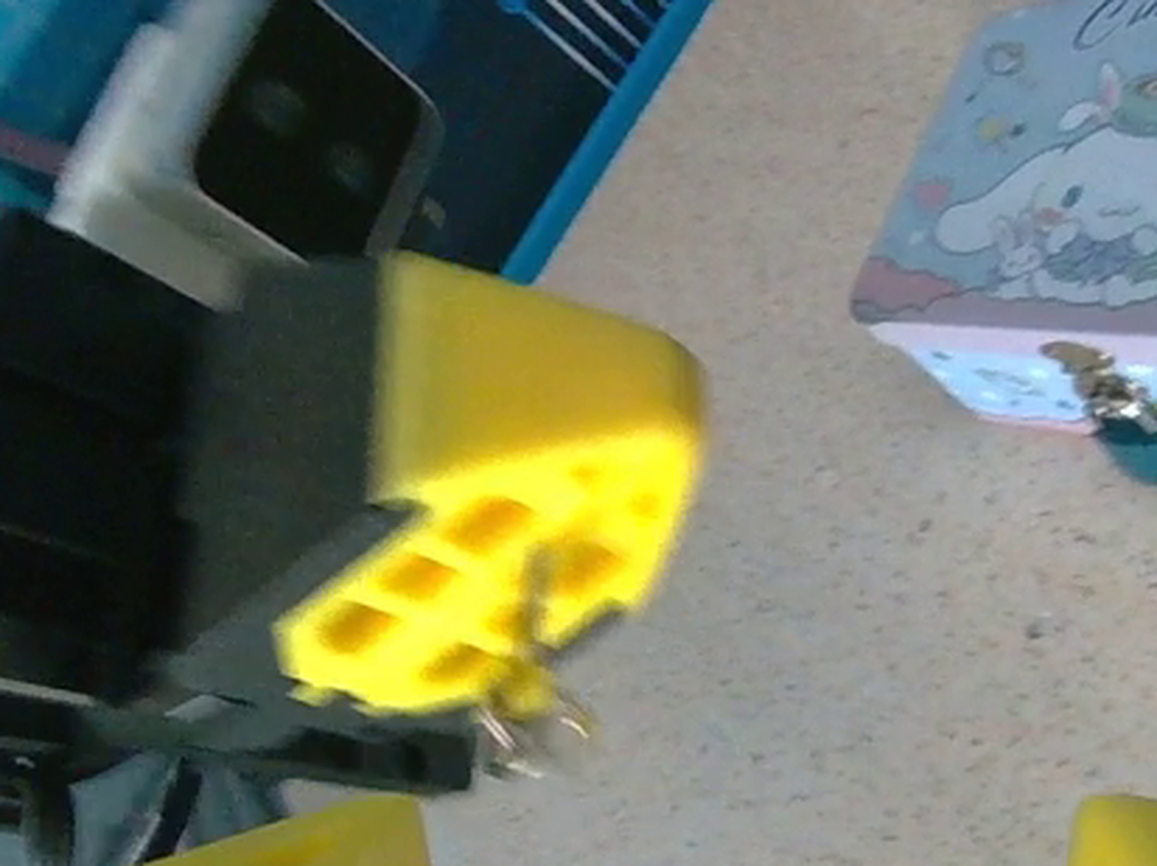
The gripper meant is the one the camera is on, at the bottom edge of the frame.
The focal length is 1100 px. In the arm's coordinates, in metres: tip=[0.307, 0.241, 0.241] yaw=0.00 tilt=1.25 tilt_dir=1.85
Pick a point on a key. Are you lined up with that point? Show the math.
Key: pixel (533, 730)
Where the gripper would land if lowered vertically: below the image
Offset right in the image ≈ -0.047 m
Offset up in the image ≈ 0.030 m
Image right, in the arm's axes = (cos(yaw), sin(yaw)) = (cos(0.00), sin(0.00)) = (1.000, 0.000)
Image up, in the arm's axes = (-sin(yaw), cos(yaw)) = (0.000, 1.000)
Move = offset right × image right + offset up × image up = -0.047 × (1.000, 0.000) + 0.030 × (0.000, 1.000) = (-0.047, 0.030) m
Goal = tip + move = (0.307, 0.241) + (-0.047, 0.030) = (0.260, 0.271) m
Distance to move = √((-0.047)² + 0.030²) = 0.056 m
Lined up (within 0.02 m)? 0.056 ≥ 0.02, so no
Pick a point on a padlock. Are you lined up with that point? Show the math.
Padlock: pixel (1147, 449)
Where the gripper would land if lowered vertically: below the image
Offset right in the image ≈ -0.010 m
Offset up in the image ≈ 0.174 m
Image right, in the arm's axes = (cos(yaw), sin(yaw)) = (cos(0.00), sin(0.00)) = (1.000, 0.000)
Image up, in the arm's axes = (-sin(yaw), cos(yaw)) = (0.000, 1.000)
Move = offset right × image right + offset up × image up = -0.010 × (1.000, 0.000) + 0.174 × (0.000, 1.000) = (-0.010, 0.174) m
Goal = tip + move = (0.307, 0.241) + (-0.010, 0.174) = (0.297, 0.415) m
Distance to move = √((-0.010)² + 0.174²) = 0.174 m
Lined up (within 0.02 m)? 0.174 ≥ 0.02, so no
